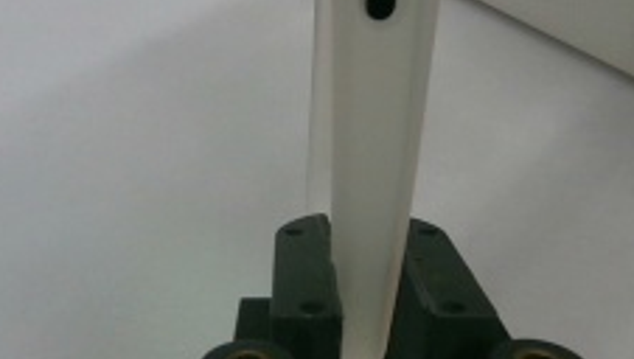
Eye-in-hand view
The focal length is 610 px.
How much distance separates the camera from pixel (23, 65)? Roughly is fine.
Approx. 0.26 meters.

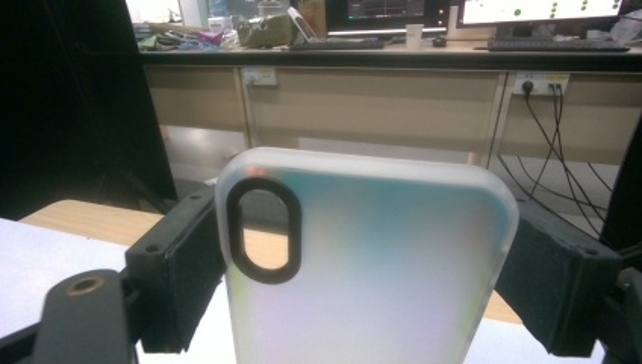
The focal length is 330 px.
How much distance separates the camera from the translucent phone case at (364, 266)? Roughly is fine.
Approx. 0.08 meters.

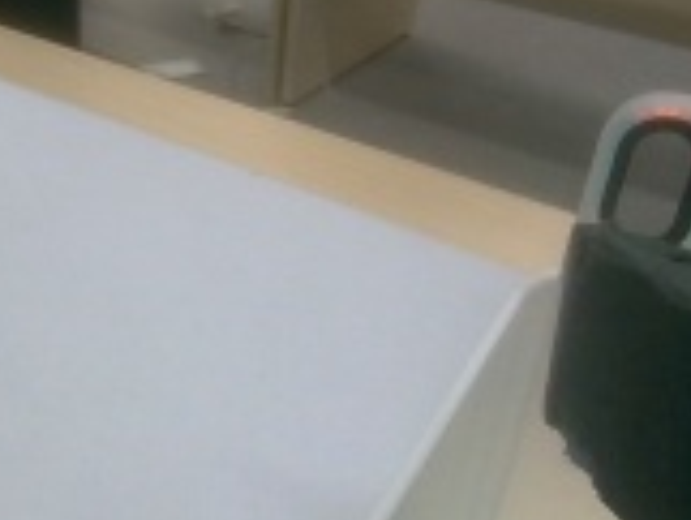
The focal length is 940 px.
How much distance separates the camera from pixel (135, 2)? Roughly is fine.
Approx. 2.39 meters.

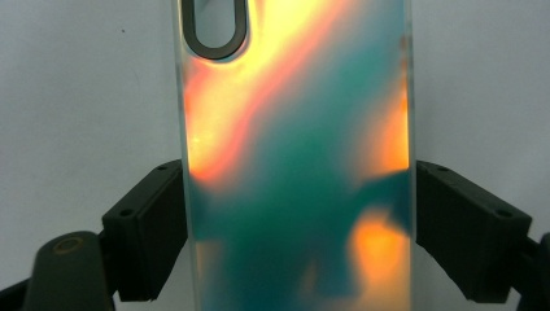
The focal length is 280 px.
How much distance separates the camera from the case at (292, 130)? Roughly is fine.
Approx. 0.08 meters.

